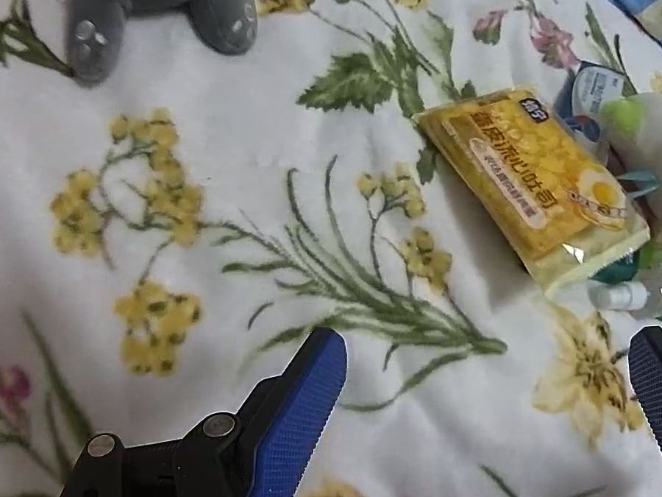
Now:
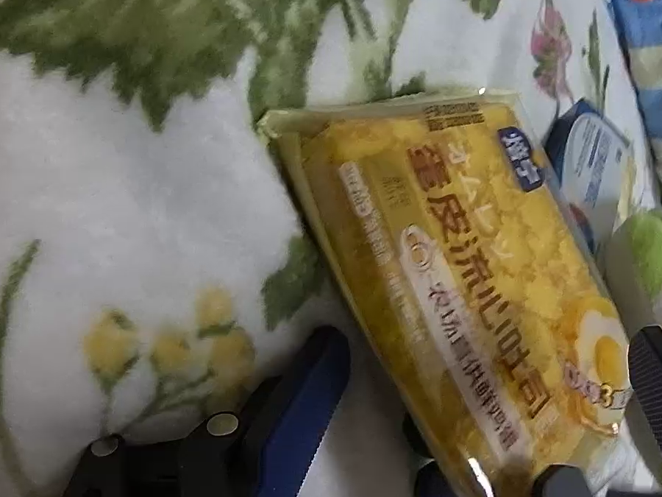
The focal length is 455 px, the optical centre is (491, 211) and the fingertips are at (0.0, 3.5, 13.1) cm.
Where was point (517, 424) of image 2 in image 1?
[535, 208]
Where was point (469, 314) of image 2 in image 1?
[505, 166]
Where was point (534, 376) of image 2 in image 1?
[546, 192]
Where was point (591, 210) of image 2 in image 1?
[595, 115]
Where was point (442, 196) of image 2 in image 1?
[489, 128]
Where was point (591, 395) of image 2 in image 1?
[591, 207]
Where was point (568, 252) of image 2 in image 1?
[568, 145]
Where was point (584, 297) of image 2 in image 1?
[582, 164]
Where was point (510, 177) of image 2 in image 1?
[527, 118]
